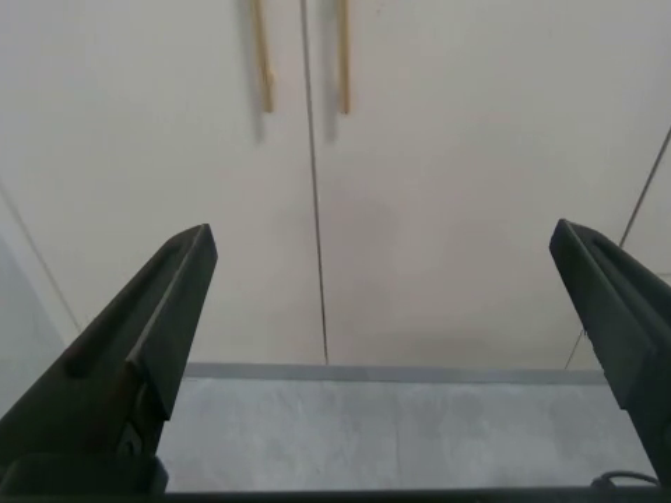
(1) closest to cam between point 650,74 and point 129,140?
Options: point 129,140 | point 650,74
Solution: point 650,74
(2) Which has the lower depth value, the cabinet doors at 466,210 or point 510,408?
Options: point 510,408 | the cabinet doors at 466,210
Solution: the cabinet doors at 466,210
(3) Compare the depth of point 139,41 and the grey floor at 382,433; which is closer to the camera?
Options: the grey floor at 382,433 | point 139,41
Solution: point 139,41
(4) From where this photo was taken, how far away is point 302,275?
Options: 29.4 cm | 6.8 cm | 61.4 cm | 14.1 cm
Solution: 61.4 cm
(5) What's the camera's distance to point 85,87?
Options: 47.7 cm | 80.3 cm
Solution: 47.7 cm
